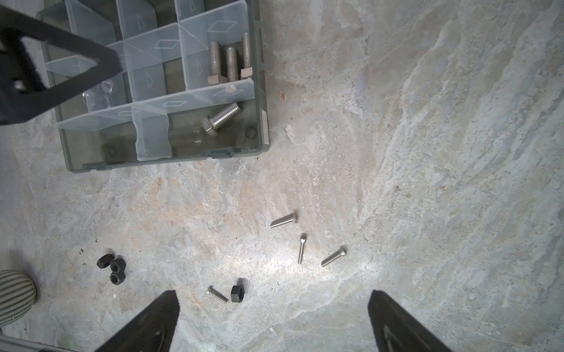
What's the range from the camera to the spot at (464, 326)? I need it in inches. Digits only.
8.7

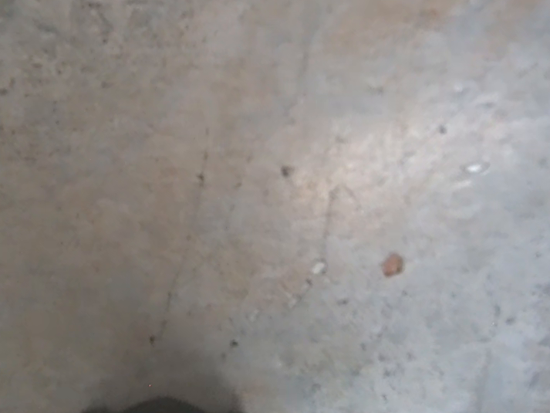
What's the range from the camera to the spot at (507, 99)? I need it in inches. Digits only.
3.3

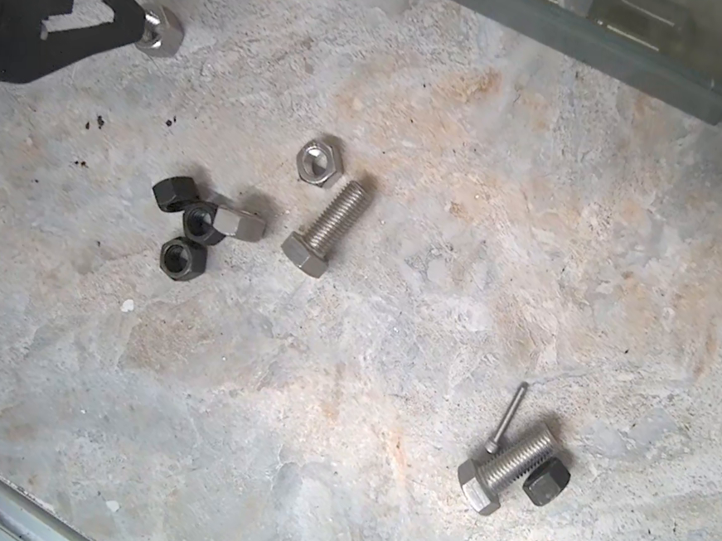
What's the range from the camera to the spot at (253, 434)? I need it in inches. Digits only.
13.2

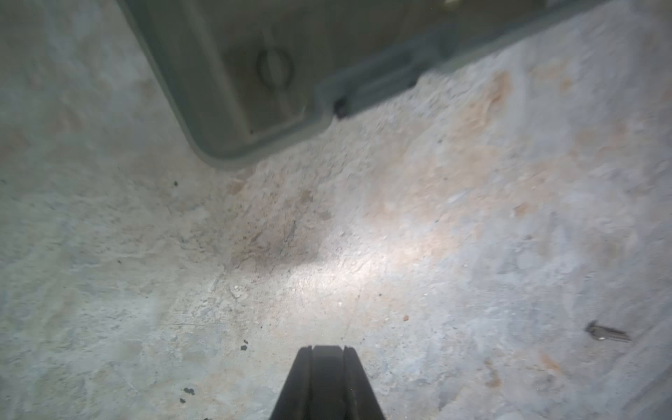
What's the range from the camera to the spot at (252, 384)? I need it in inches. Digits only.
5.9

